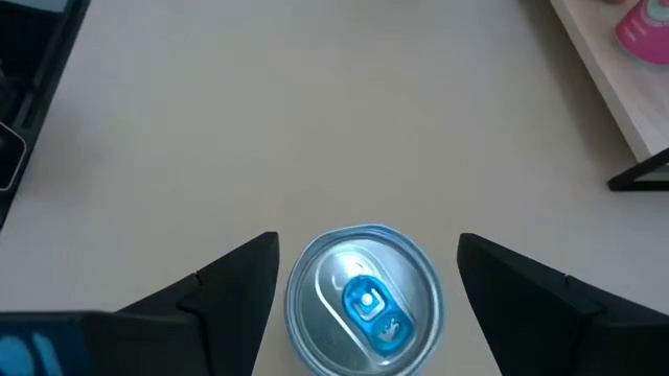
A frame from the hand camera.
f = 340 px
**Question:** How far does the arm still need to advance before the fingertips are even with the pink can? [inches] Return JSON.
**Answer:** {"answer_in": 9.7}

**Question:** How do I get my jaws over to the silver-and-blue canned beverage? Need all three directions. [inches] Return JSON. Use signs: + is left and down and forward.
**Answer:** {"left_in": 0.1, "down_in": 0.5, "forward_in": -0.7}

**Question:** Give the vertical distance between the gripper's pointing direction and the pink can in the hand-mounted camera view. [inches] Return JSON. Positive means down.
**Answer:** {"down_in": -3.3}

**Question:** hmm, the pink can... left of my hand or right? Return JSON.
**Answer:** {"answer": "right"}

